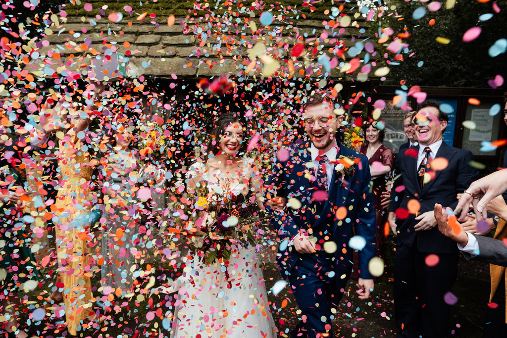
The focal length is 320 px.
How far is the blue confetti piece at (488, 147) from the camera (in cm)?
164.5
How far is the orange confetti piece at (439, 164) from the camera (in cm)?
204.2
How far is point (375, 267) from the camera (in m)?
2.486
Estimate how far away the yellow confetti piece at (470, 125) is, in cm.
176.7
